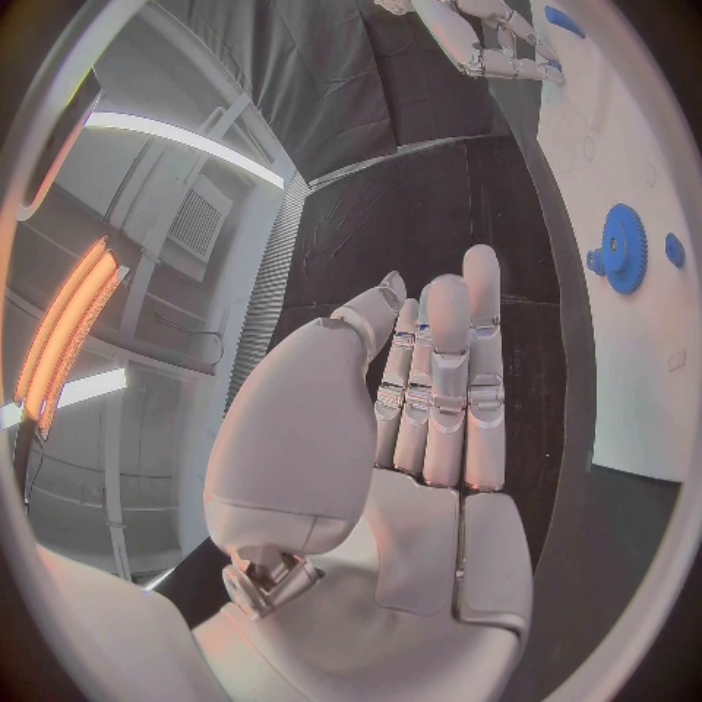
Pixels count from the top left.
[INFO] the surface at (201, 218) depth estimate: 128.9 cm
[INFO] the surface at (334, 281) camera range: 95.8 cm
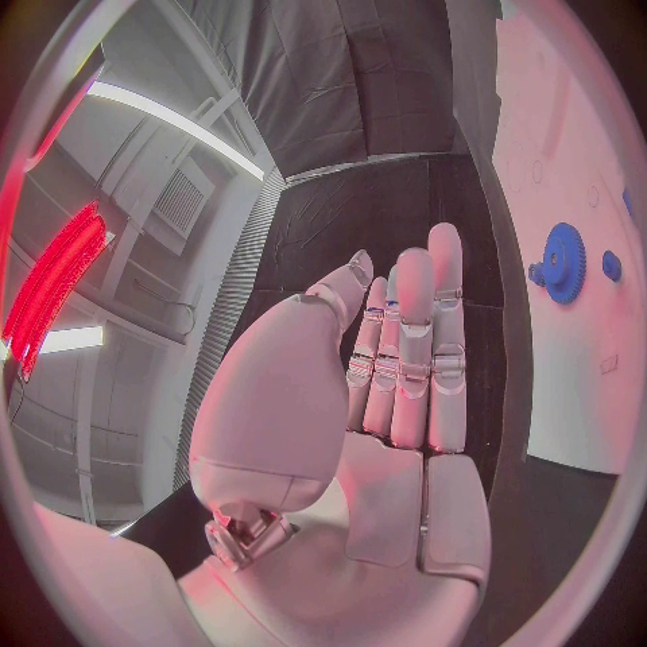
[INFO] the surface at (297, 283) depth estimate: 95.8 cm
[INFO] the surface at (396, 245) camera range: 78.3 cm
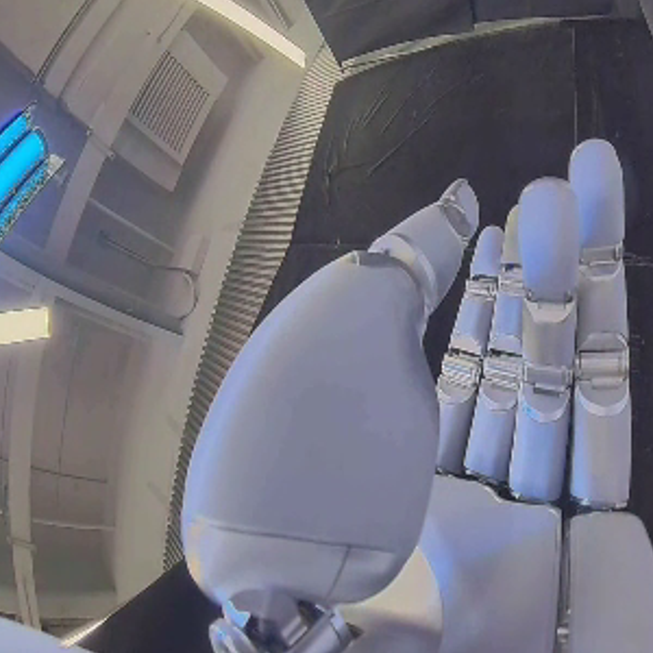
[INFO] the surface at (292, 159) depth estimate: 131.7 cm
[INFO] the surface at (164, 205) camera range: 170.3 cm
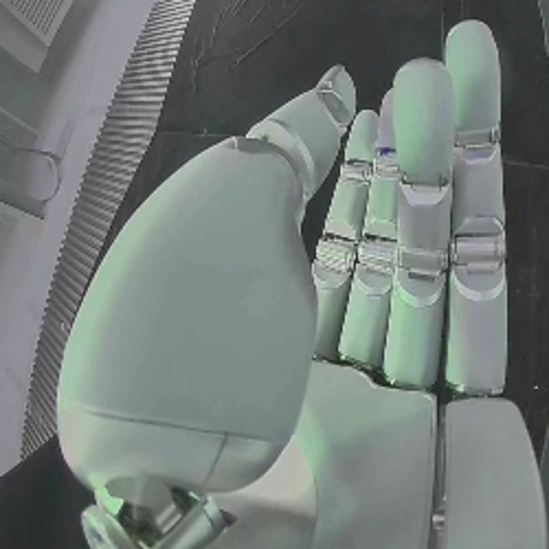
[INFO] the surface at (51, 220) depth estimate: 125.1 cm
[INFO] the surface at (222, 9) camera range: 98.8 cm
